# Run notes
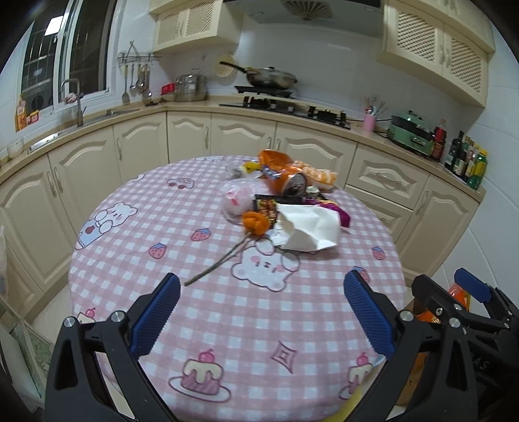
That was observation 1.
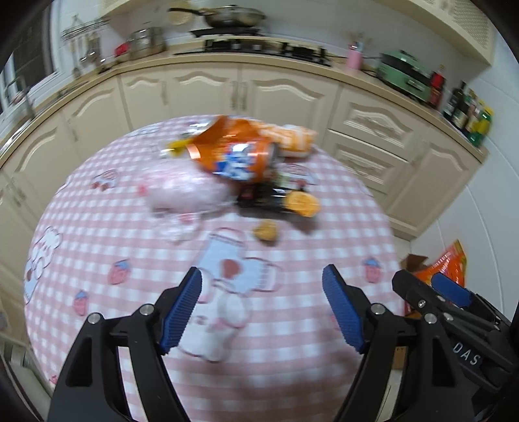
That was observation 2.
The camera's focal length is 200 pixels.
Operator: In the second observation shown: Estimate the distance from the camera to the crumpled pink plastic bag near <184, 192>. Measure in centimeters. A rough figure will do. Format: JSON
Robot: {"estimate_cm": 19}
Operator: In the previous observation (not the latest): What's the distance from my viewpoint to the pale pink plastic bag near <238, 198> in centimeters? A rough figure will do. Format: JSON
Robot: {"estimate_cm": 30}
